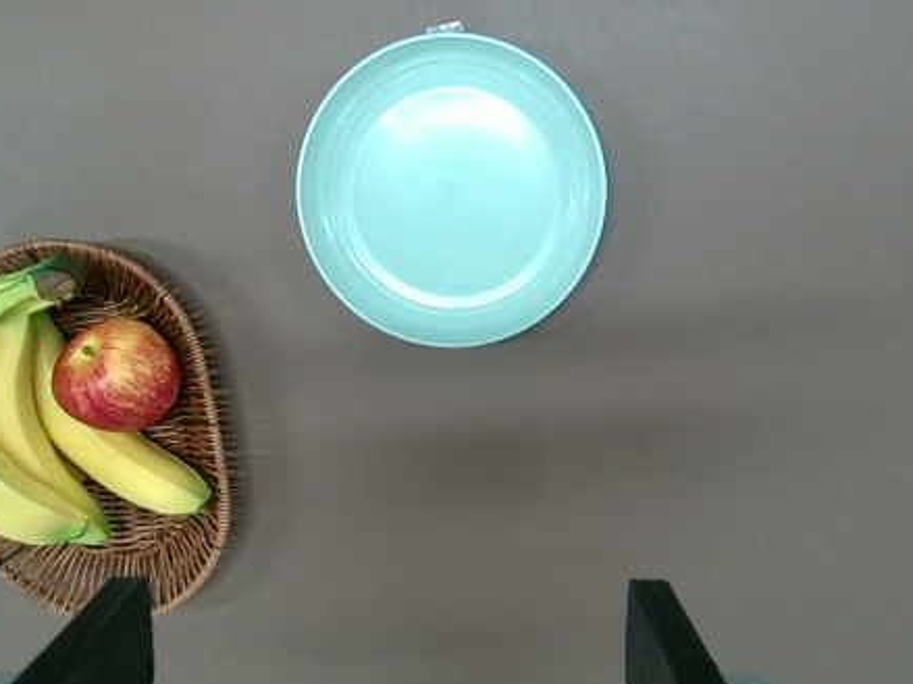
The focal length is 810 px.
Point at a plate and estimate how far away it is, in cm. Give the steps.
Pixel: (452, 190)
Opposite edges: (340, 79), (562, 301)
Span in pixels = √((562 - 340)² + (301 - 79)²) = 314 px
Physical span ≈ 19.9 cm
Distance = focal length · physical span / span in pixels = 810 · 19.9 / 314 = 51.3 cm
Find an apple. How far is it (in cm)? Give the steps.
Pixel: (119, 375)
Opposite edges: (76, 335), (160, 419)
Span in pixels = √((160 - 76)² + (419 - 335)²) = 119 px
Physical span ≈ 7.6 cm
Distance = focal length · physical span / span in pixels = 810 · 7.6 / 119 = 51.7 cm
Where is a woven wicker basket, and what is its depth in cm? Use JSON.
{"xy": [198, 543], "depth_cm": 57.2}
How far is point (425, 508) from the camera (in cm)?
57.1
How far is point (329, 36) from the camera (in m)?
0.53
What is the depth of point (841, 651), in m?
0.55
